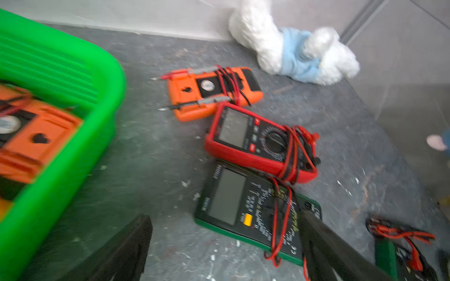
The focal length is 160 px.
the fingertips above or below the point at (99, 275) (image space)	above
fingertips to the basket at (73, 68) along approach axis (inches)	5.7
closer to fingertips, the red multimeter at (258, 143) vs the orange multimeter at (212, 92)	red multimeter
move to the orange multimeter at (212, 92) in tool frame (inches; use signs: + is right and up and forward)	-0.8, 1.0, 8.2
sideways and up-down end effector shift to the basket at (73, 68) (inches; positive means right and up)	-7.4, 2.7
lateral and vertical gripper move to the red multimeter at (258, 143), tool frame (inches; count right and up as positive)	1.9, -1.0
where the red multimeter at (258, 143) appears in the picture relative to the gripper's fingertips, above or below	above
